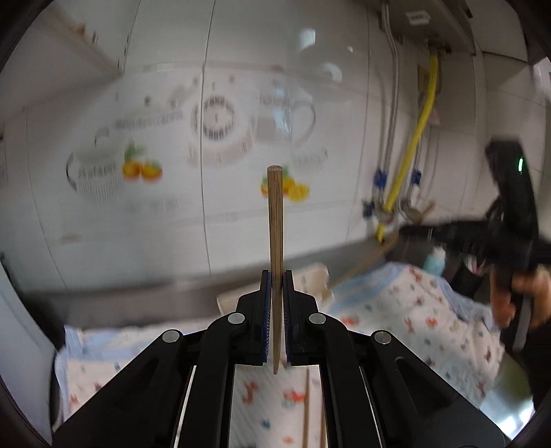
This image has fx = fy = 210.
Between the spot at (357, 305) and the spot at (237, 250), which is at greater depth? spot at (357, 305)
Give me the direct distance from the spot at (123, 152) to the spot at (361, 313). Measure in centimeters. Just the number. 56.6
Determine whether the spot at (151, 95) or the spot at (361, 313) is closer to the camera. spot at (151, 95)
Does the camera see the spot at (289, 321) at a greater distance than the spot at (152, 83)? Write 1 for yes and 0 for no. 0
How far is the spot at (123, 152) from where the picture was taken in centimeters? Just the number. 23.6
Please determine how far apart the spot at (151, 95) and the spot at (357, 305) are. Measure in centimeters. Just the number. 59.1
